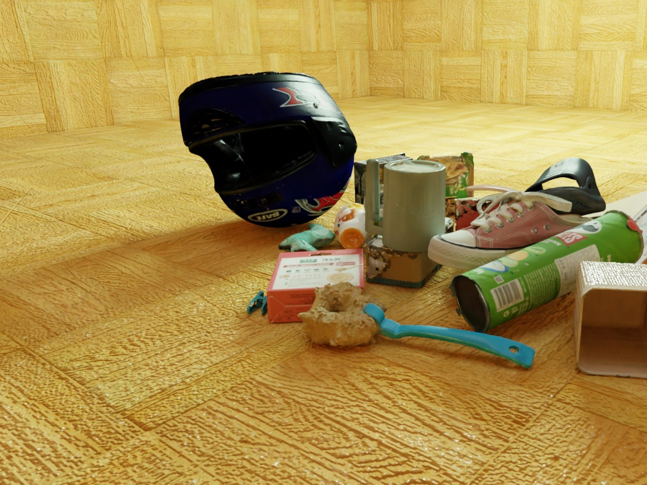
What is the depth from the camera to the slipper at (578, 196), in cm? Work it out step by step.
Edges: (525, 191), (599, 191)
Real span across the view ≈ 11.1 cm
Span in pixels = 599 - 525 = 74 px
Focal length ≈ 620 px
Depth = focal length × real span / span in pixels = 620 × 11.1 / 74 = 93.0 cm
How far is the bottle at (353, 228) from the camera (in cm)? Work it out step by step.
Edges: (351, 203), (351, 248)
Real span across the view ≈ 7.0 cm
Span in pixels = 248 - 203 = 45 px
Depth = focal length × real span / span in pixels = 620 × 7.0 / 45 = 96.4 cm
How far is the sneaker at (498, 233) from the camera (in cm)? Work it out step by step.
Edges: (430, 259), (571, 202)
Real span across the view ≈ 19.2 cm
Span in pixels = √((571 - 430)² + (259 - 202)²) = 152 px
Depth = focal length × real span / span in pixels = 620 × 19.2 / 152 = 78.3 cm
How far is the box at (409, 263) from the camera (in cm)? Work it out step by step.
Edges: (363, 249), (455, 224)
Real span across the view ≈ 13.8 cm
Span in pixels = √((455 - 363)² + (249 - 224)²) = 95 px
Depth = focal length × real span / span in pixels = 620 × 13.8 / 95 = 90.1 cm
